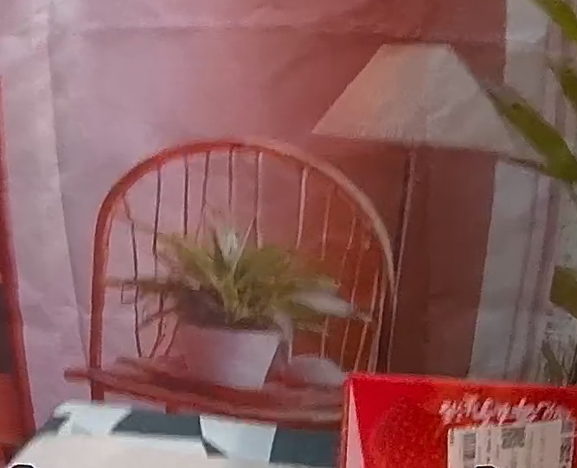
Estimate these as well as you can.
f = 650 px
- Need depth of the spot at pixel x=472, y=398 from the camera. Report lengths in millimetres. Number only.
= 586
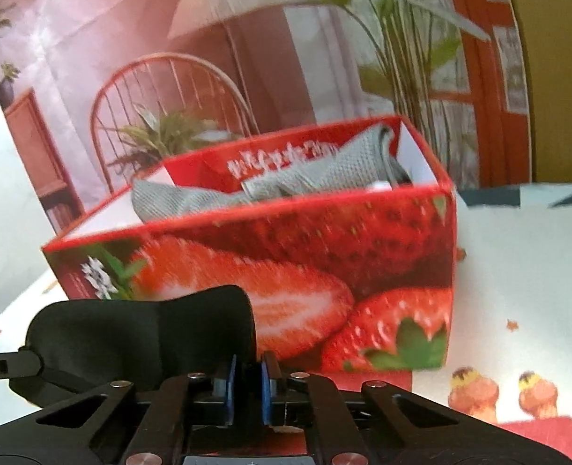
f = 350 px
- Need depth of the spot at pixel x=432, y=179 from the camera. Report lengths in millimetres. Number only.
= 200
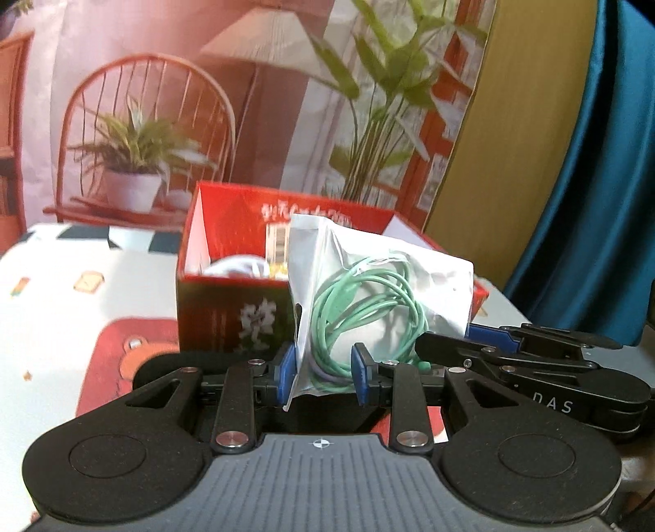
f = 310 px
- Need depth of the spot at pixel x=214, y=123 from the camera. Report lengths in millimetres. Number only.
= 536
